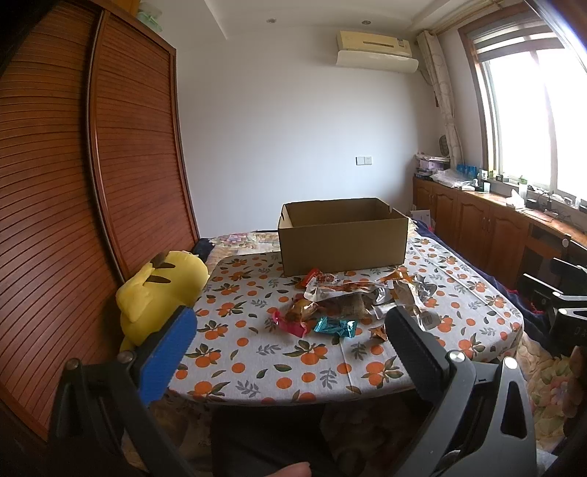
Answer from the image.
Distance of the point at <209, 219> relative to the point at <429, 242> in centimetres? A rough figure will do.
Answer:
I'd say 218 centimeters.
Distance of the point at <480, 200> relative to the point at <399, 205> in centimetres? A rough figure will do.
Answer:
I'd say 111 centimeters.
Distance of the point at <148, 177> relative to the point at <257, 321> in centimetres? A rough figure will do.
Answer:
I'd say 87 centimeters.
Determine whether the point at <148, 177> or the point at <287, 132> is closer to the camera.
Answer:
The point at <148, 177> sits closer.
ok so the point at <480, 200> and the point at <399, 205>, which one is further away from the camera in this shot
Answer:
The point at <399, 205>, by depth.
